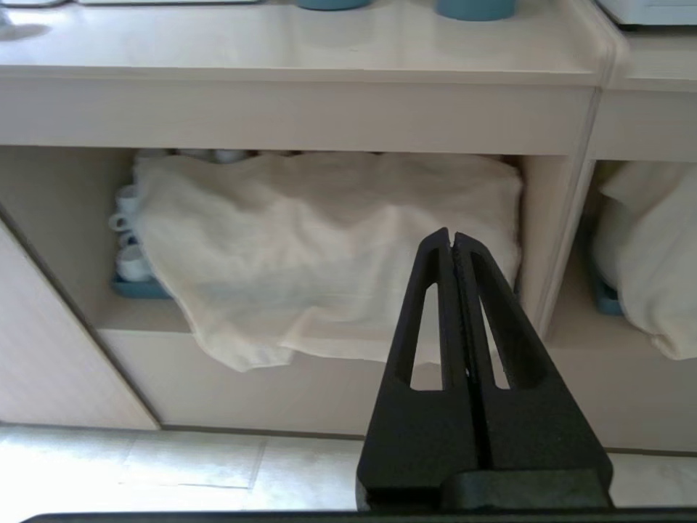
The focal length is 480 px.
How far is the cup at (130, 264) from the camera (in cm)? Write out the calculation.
True size ≈ 7.0 cm
Edges: (123, 249), (139, 281)
Size in pixels = √((139 − 123)² + (281 − 249)²) = 36 px
Distance = focal length × true size ÷ size in pixels = 480 × 7.0 ÷ 36 = 93.3 cm
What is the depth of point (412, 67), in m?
0.524
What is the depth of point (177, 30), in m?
0.625
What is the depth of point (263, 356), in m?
0.880
